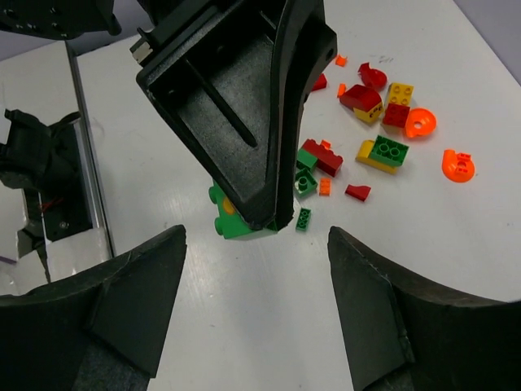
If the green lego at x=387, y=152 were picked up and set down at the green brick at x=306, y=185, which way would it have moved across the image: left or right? left
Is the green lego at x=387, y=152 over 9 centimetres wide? no
